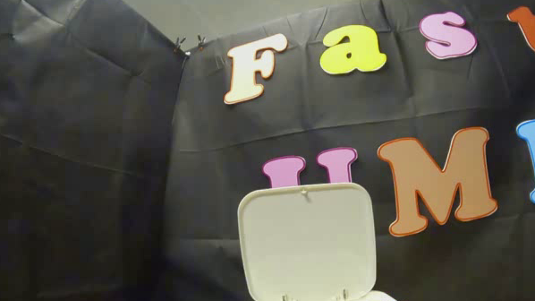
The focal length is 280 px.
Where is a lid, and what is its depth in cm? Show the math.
Position in the image: (306, 230)
Opposite edges: (242, 250), (374, 239)
Apparent span = sqrt((374 - 242)^2 + (250 - 239)^2) = 132 px
Actual span ≈ 18.6 cm
Distance = focal length * actual span / apparent span = 280 * 18.6 / 132 = 39.5 cm
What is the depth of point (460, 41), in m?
0.746
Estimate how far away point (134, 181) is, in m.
0.771
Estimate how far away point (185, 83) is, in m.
1.070
